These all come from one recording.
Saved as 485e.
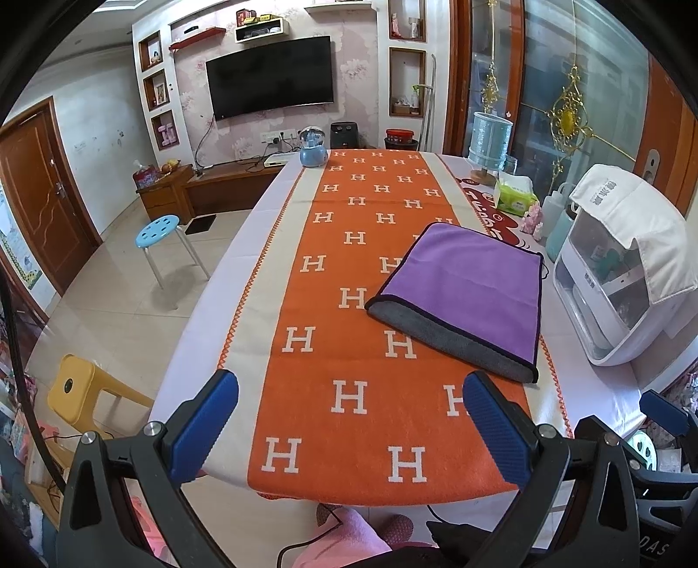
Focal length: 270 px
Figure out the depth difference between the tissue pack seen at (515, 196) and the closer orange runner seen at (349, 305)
Approx. 181 mm.
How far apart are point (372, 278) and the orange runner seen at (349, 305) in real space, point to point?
Approx. 76 mm.
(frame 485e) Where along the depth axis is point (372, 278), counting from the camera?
Approx. 484 mm.
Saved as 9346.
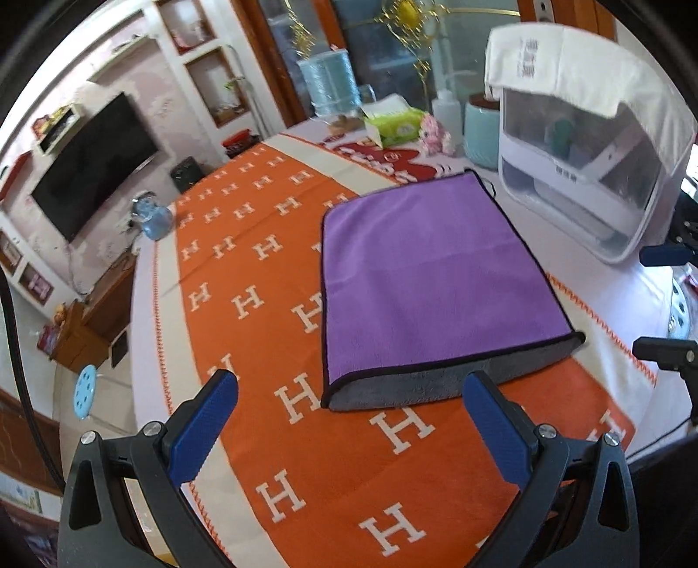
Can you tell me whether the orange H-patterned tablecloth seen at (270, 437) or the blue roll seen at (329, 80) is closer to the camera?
The orange H-patterned tablecloth.
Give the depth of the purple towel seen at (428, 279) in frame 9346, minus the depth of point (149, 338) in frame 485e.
-979 mm.
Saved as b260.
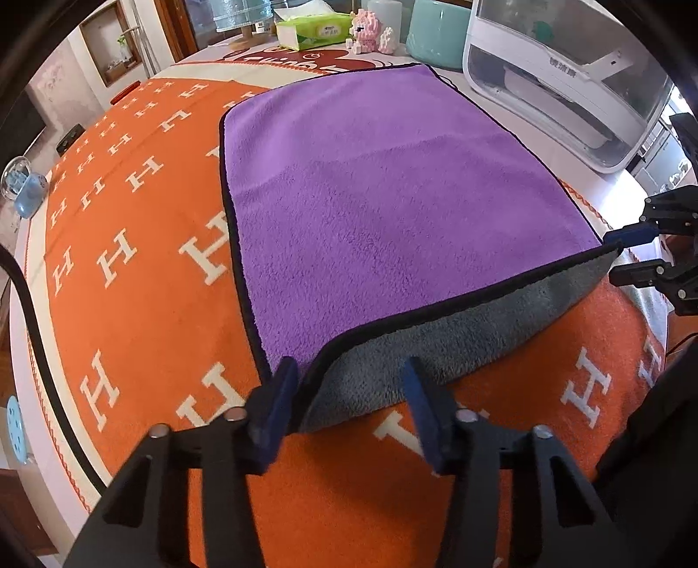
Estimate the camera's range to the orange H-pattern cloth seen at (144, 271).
Approx. 161 mm.
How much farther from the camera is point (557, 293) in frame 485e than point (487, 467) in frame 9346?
257 mm.
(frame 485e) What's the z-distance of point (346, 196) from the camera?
Approx. 714 mm.
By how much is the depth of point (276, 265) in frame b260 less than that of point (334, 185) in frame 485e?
611 mm.
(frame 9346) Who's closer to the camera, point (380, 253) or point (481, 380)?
Point (481, 380).
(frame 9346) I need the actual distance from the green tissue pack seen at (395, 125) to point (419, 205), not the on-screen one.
Approx. 270 mm.
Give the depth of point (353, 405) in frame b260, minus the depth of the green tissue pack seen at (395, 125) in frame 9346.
-389 mm.
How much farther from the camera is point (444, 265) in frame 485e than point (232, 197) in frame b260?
319 mm.
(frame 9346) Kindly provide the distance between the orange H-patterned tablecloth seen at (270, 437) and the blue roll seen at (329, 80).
Approx. 761 mm.
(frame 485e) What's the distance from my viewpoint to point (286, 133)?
Approx. 2064 mm.
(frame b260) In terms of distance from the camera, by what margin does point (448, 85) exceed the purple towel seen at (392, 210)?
Approx. 87 mm.
